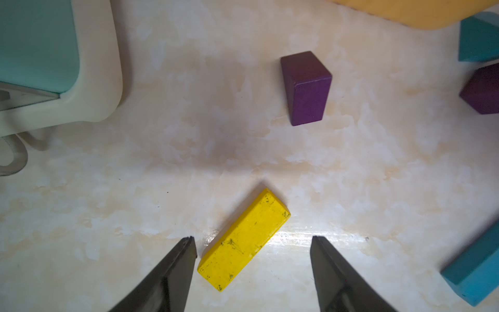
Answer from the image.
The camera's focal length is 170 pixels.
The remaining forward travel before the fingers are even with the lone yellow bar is 39 mm.
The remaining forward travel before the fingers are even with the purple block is 73 mm.
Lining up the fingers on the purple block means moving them 40 mm right and 69 mm up.
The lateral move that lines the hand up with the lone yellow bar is 6 mm left.
